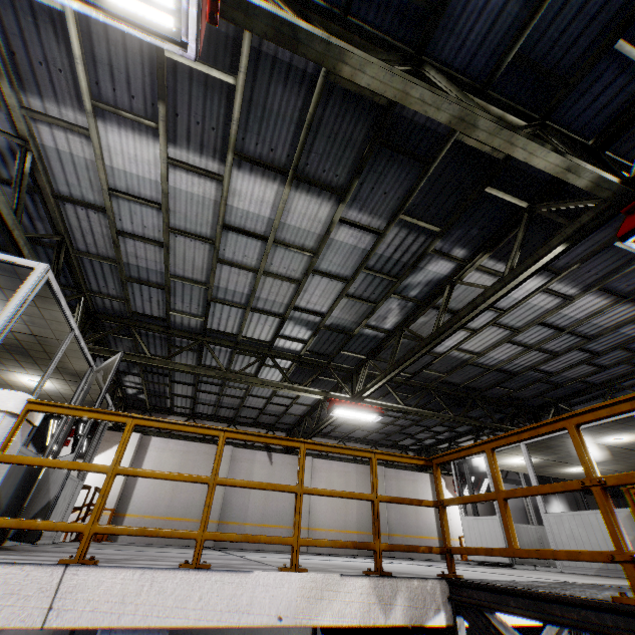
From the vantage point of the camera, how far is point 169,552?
618 cm

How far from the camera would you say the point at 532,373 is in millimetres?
10105

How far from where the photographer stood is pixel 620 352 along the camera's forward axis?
29.0 ft

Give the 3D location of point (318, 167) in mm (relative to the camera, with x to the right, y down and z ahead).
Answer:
(15, -2321, 4947)

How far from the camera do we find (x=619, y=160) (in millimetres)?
4628

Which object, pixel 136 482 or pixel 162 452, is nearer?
pixel 136 482

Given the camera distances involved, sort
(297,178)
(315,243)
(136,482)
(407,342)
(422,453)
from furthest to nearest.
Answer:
(422,453) > (136,482) > (407,342) > (315,243) > (297,178)

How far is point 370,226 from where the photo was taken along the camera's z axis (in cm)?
580

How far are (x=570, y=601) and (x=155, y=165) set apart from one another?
22.9ft

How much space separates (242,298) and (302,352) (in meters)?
2.76

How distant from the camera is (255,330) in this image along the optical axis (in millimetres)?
8846

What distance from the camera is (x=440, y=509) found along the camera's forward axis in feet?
13.6

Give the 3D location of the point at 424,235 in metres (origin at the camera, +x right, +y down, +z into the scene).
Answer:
(1.98, -1.52, 5.91)

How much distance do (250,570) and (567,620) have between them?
2.76 meters

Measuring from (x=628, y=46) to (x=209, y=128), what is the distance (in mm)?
5107

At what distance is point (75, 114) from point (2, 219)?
1.82 meters

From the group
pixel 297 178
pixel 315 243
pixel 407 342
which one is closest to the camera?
pixel 297 178

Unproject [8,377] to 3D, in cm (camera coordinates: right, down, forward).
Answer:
(-680, 132, 708)

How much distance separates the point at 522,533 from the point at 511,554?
10.6 m

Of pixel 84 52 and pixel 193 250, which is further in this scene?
pixel 193 250

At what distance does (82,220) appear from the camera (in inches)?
237

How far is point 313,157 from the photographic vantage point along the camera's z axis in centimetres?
484

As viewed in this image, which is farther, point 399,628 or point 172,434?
point 172,434
